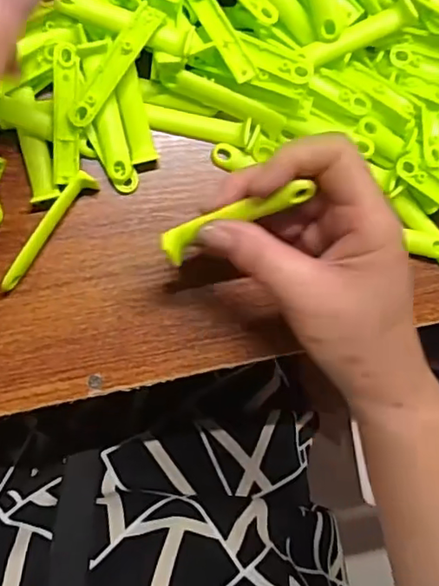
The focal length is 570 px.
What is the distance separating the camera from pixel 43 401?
1.022ft

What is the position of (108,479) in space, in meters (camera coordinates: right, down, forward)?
(-0.079, 0.132, 0.416)

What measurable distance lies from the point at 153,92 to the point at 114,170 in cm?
5.3

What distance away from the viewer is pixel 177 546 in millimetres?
363

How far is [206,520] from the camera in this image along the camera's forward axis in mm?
391

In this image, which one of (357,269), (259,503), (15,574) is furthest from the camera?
(259,503)

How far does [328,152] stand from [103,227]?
0.136 metres

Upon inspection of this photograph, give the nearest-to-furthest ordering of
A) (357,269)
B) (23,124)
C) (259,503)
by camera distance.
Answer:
1. (357,269)
2. (23,124)
3. (259,503)

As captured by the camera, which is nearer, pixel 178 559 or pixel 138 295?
pixel 138 295

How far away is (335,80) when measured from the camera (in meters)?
0.324

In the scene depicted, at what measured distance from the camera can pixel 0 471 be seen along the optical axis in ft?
1.289

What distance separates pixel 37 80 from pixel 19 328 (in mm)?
139

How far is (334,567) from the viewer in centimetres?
49.1

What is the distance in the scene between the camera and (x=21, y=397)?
0.308 meters

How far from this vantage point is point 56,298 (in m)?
0.314

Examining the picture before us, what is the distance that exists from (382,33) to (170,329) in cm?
20.8

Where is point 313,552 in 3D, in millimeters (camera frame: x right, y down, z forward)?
(73, 200, 462)

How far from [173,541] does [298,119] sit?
0.267m

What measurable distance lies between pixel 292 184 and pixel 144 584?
0.241 m

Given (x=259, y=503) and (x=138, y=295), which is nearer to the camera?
(x=138, y=295)

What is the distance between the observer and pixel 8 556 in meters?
0.344

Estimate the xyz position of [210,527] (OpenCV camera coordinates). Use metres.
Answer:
(-0.006, 0.153, 0.388)

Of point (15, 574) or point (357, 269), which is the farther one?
point (15, 574)
